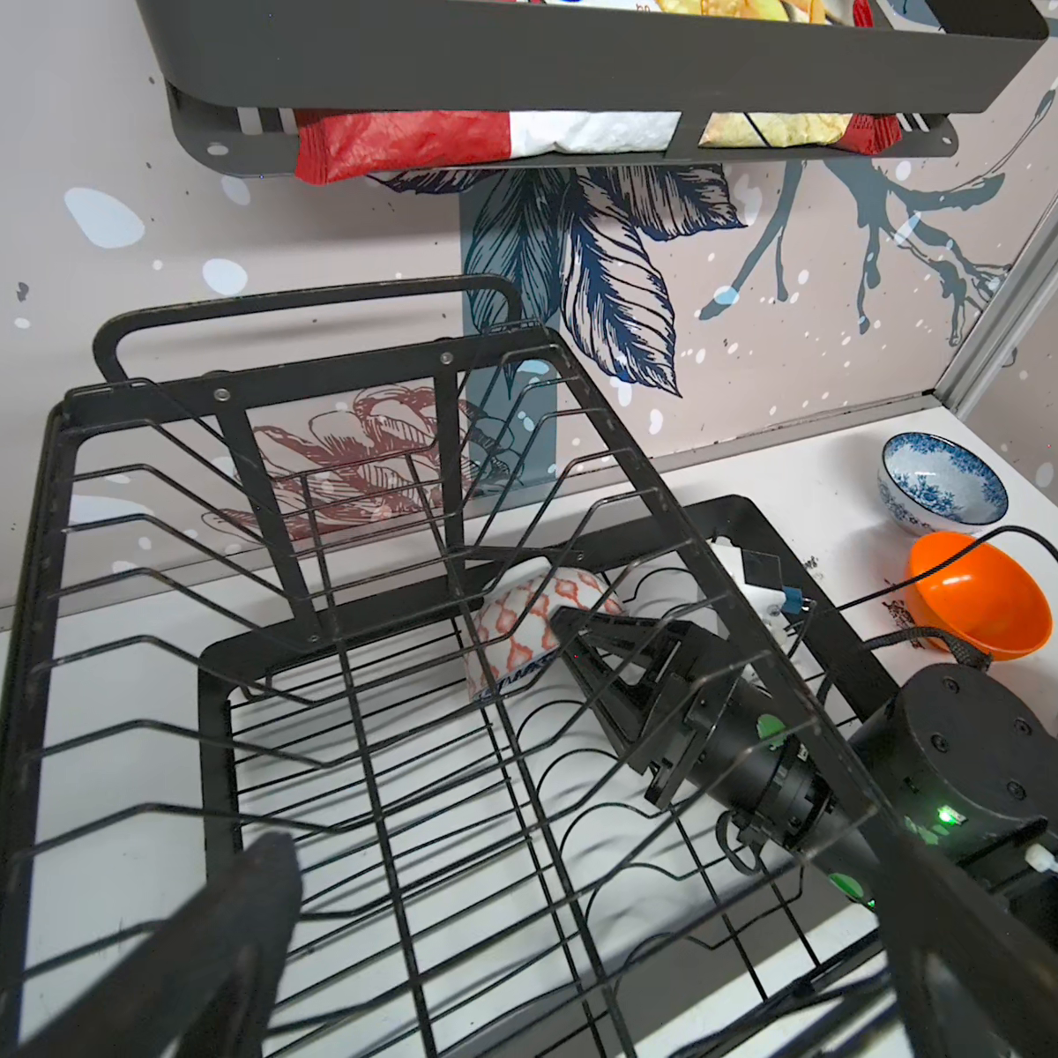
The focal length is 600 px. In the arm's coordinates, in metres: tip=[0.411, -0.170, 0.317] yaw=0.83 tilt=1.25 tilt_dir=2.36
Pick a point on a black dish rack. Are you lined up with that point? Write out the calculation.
Black dish rack: pixel (524, 912)
Where the gripper would land if lowered vertically: (507, 1046)
Offset right in the image ≈ 0.005 m
Offset up in the image ≈ 0.054 m
Image right, in the arm's axes = (cos(yaw), sin(yaw)) = (cos(0.83), sin(0.83)) = (0.675, 0.738)
Image up, in the arm's axes = (-sin(yaw), cos(yaw)) = (-0.738, 0.675)
Move = offset right · image right + offset up · image up = 0.005 · (0.675, 0.738) + 0.054 · (-0.738, 0.675) = (-0.036, 0.040) m
New position = tip + move = (0.411, -0.170) + (-0.036, 0.040) = (0.375, -0.130) m
Length of the move = √((-0.036)² + 0.040²) = 0.054 m
Lined up (within 0.02 m)? 0.054 ≥ 0.02, so no
